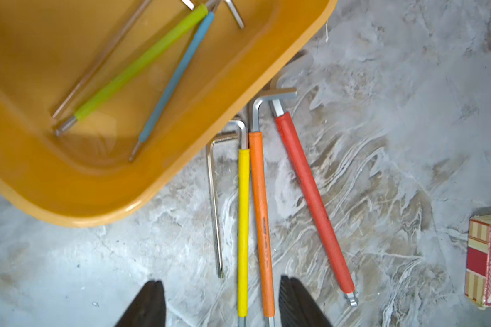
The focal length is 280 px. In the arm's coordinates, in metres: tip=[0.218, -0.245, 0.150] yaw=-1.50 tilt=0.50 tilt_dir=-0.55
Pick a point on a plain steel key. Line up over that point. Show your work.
Plain steel key: at (214, 208)
Going straight down, the gripper lands at: (172, 187)
Offset right in the picture ≈ 0.036 m
Offset up in the picture ≈ -0.020 m
Picture right, in the arm's axes = (cos(yaw), sin(yaw)) = (cos(-1.50), sin(-1.50)) = (0.071, -0.997)
Picture up, in the arm's axes = (-sin(yaw), cos(yaw)) = (0.997, 0.071)
Move = offset right × picture right + offset up × picture up = 0.036 × (0.071, -0.997) + (-0.020) × (0.997, 0.071) = (-0.017, -0.037) m
Target = tip + move = (0.218, -0.245) + (-0.017, -0.037) = (0.201, -0.282) m
Length of the move = √((-0.017)² + (-0.037)²) = 0.041 m
Already lined up (within 0.02 m)? 0.041 ≥ 0.02, so no
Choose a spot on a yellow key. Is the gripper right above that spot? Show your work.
Yellow key: at (244, 229)
Going straight down, the gripper lands at: (172, 187)
Offset right in the picture ≈ 0.060 m
Offset up in the picture ≈ -0.036 m
Picture right, in the arm's axes = (cos(yaw), sin(yaw)) = (cos(-1.50), sin(-1.50)) = (0.071, -0.997)
Picture up, in the arm's axes = (-sin(yaw), cos(yaw)) = (0.997, 0.071)
Move = offset right × picture right + offset up × picture up = 0.060 × (0.071, -0.997) + (-0.036) × (0.997, 0.071) = (-0.032, -0.062) m
Target = tip + move = (0.218, -0.245) + (-0.032, -0.062) = (0.186, -0.307) m
Length of the move = √((-0.032)² + (-0.062)²) = 0.070 m
Lined up (within 0.02 m)? 0.070 ≥ 0.02, so no
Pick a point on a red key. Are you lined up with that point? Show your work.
Red key: at (312, 204)
Going straight down, the gripper lands at: (172, 187)
Offset right in the picture ≈ 0.125 m
Offset up in the picture ≈ -0.021 m
Picture right, in the arm's axes = (cos(yaw), sin(yaw)) = (cos(-1.50), sin(-1.50)) = (0.071, -0.997)
Picture up, in the arm's axes = (-sin(yaw), cos(yaw)) = (0.997, 0.071)
Move = offset right × picture right + offset up × picture up = 0.125 × (0.071, -0.997) + (-0.021) × (0.997, 0.071) = (-0.012, -0.126) m
Target = tip + move = (0.218, -0.245) + (-0.012, -0.126) = (0.206, -0.371) m
Length of the move = √((-0.012)² + (-0.126)²) = 0.127 m
Lined up (within 0.02 m)? 0.127 ≥ 0.02, so no
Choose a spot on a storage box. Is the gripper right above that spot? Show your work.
Storage box: at (96, 208)
Going straight down, the gripper lands at: (172, 187)
Offset right in the picture ≈ -0.050 m
Offset up in the picture ≈ 0.006 m, ignoring height (the point only appears below the landing spot because of the viewpoint)
Picture right, in the arm's axes = (cos(yaw), sin(yaw)) = (cos(-1.50), sin(-1.50)) = (0.071, -0.997)
Picture up, in the arm's axes = (-sin(yaw), cos(yaw)) = (0.997, 0.071)
Move = offset right × picture right + offset up × picture up = -0.050 × (0.071, -0.997) + 0.006 × (0.997, 0.071) = (0.002, 0.050) m
Target = tip + move = (0.218, -0.245) + (0.002, 0.050) = (0.220, -0.195) m
Length of the move = √(0.002² + 0.050²) = 0.050 m
Lined up (within 0.02 m)? 0.050 ≥ 0.02, so no
